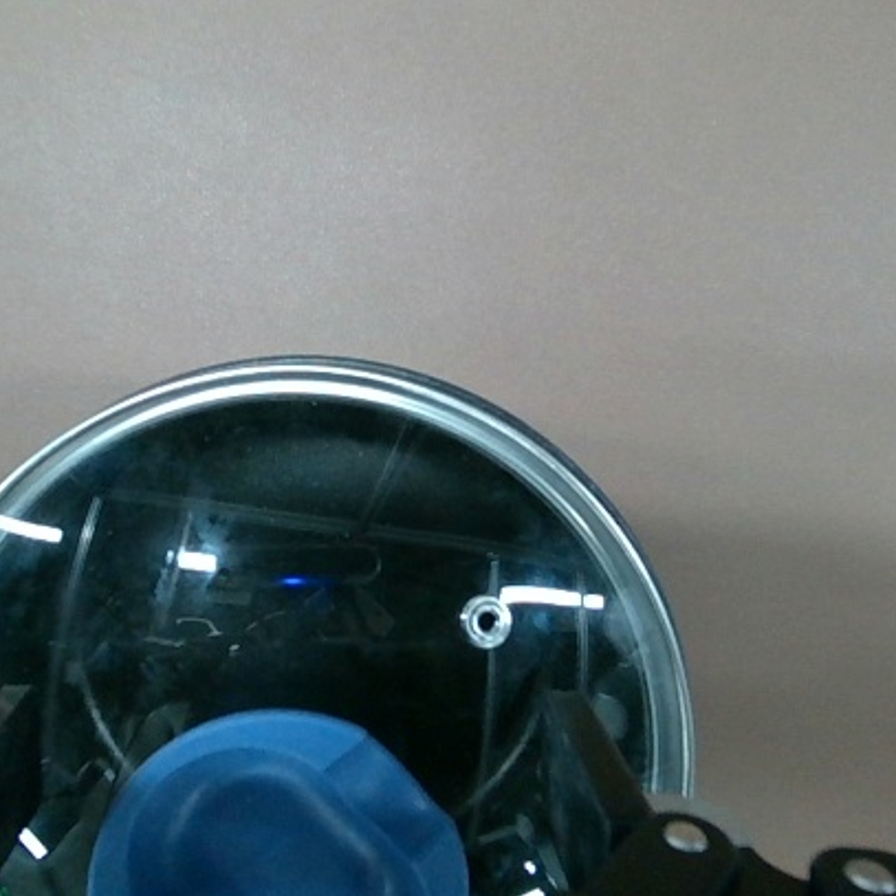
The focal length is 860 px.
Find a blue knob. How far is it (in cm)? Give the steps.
Location: (282, 817)
Opposite edges: (113, 807), (439, 807)
Apparent size = 439 − 113 = 326 px
Actual size ≈ 5.3 cm
Distance = focal length × actual size / apparent size = 860 × 5.3 / 326 = 14.0 cm
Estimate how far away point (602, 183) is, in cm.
26.3
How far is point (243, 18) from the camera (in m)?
0.259
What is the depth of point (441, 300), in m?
0.264
